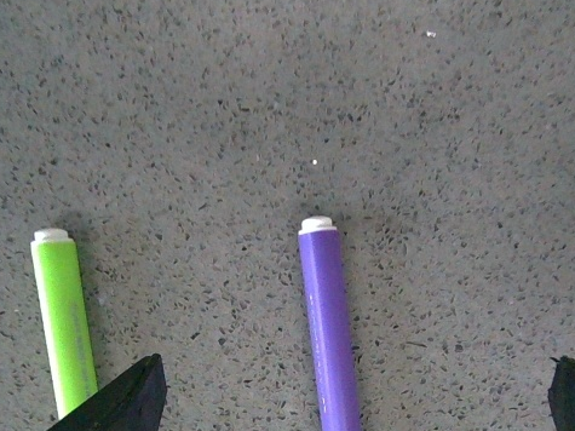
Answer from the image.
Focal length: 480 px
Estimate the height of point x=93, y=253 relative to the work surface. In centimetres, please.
Roughly 0.0 centimeters
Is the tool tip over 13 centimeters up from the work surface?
No
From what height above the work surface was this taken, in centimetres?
Roughly 19.3 centimeters
